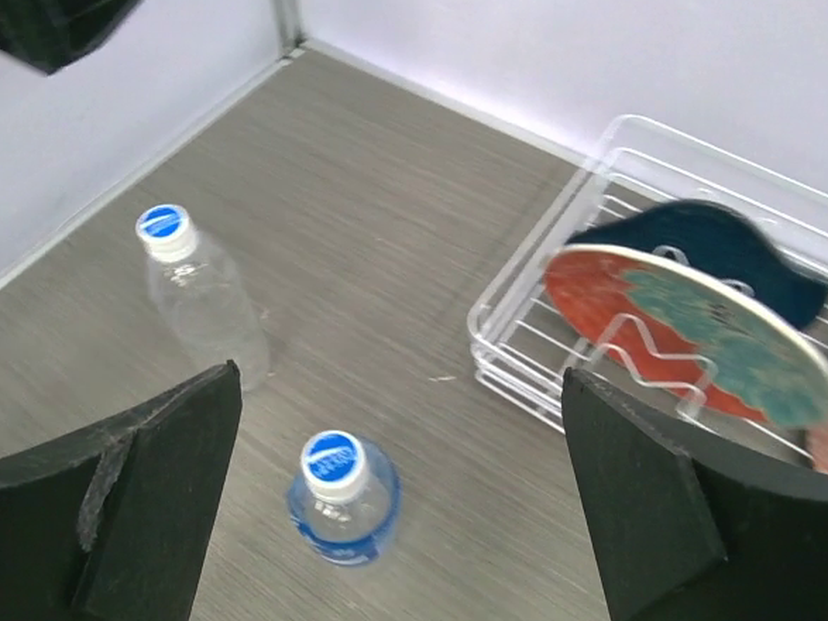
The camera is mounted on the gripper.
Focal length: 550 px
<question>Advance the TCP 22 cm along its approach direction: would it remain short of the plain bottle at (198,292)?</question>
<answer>No</answer>
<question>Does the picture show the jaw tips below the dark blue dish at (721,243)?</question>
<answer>Yes</answer>
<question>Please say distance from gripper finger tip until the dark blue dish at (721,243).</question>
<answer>39.5 cm</answer>
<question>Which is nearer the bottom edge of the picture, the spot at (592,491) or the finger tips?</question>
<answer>The spot at (592,491)</answer>
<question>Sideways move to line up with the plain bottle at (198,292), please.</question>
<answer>14.0 cm to the left</answer>
